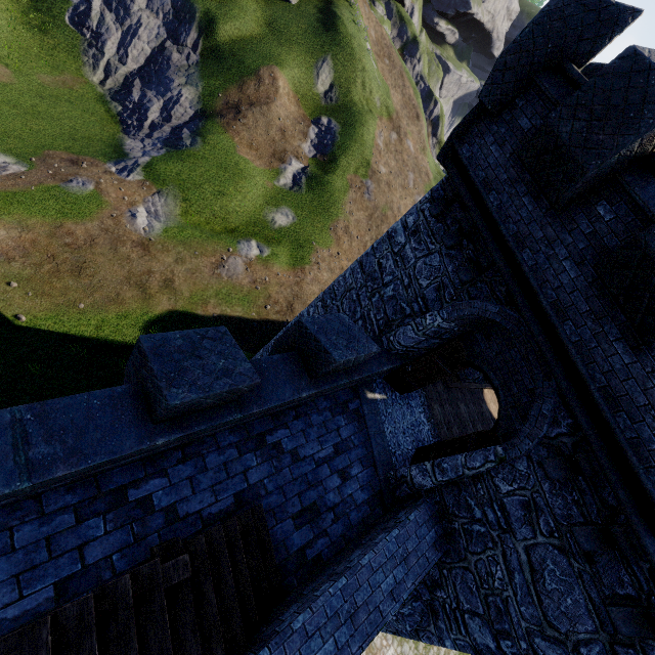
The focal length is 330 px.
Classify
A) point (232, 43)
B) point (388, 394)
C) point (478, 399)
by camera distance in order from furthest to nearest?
point (232, 43), point (478, 399), point (388, 394)

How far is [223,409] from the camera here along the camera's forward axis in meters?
5.45

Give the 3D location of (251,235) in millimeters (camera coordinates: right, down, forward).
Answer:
(-5846, -7023, 25109)

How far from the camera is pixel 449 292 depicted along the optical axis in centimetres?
762

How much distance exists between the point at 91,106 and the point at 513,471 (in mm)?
36234

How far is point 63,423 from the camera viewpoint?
4.18 m

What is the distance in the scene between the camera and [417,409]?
9953 mm

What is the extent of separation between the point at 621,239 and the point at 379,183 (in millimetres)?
32182

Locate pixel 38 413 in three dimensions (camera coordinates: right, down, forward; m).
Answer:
(-3.60, 1.08, 4.07)

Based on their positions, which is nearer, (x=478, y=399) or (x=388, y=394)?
(x=388, y=394)

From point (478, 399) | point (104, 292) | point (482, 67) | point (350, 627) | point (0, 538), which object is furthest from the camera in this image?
point (482, 67)

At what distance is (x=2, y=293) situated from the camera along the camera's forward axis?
14.8 metres

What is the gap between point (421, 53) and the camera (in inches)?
1960

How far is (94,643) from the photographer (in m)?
3.07

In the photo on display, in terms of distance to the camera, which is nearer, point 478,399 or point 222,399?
point 222,399

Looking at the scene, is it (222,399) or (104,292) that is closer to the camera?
(222,399)

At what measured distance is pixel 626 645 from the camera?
464cm

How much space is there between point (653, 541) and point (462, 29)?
296 feet

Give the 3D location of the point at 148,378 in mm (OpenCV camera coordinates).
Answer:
(-2497, 708, 4578)

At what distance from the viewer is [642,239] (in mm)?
4297

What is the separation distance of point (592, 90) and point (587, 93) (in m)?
0.05

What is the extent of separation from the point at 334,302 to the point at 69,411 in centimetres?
801

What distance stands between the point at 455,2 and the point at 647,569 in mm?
82980
